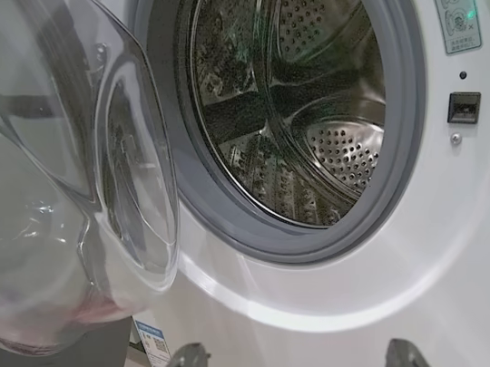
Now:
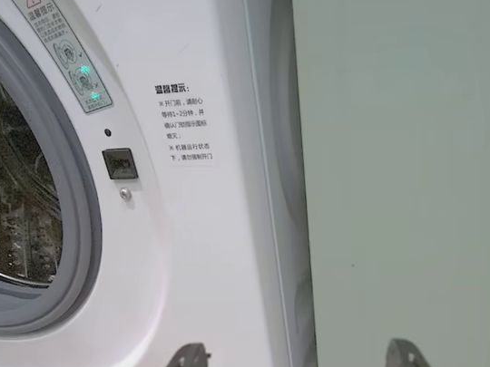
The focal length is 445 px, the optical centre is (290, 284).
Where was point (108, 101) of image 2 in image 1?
[477, 43]
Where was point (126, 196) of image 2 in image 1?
[456, 141]
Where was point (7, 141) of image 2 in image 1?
[269, 95]
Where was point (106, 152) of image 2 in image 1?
[453, 95]
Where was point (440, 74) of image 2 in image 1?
out of view
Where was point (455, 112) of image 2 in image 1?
out of view
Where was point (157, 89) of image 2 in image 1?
out of view
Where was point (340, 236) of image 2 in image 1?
out of view
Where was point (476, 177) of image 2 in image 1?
out of view
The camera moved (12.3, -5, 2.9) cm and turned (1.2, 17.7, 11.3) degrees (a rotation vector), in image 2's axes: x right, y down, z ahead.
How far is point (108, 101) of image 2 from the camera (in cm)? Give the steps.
Match in image 1: (477, 43)
Lens distortion: too large to triangulate
Depth ≈ 30.4 cm
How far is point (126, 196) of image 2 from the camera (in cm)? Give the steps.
Match in image 1: (456, 141)
Lens distortion: small
With the camera's turn undone = (456, 141) rotated by (-1.2, -17.7, -11.3) degrees = (284, 144)
Shift in x = 284 - 126 = 158 px
Pixels from centre = 284 - 290 = -6 px
Depth = (focal length × move right - pixels from centre × move ahead) / shift = (445 × 12.3 - (-6) × 2.9) / 158 = (5473.5 - (-17.4)) / 158 = 5490.9 / 158 = 34.8 cm
